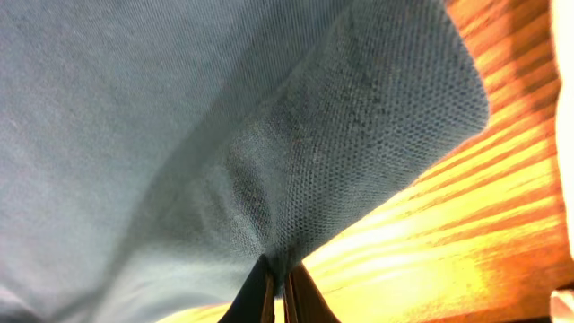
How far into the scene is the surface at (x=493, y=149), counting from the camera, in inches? 4.6
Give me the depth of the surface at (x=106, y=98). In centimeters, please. 13.9
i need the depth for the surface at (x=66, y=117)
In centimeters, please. 15.2
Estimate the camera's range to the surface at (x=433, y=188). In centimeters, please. 13.4
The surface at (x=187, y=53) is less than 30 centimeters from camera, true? yes
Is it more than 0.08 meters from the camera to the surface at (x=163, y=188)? yes
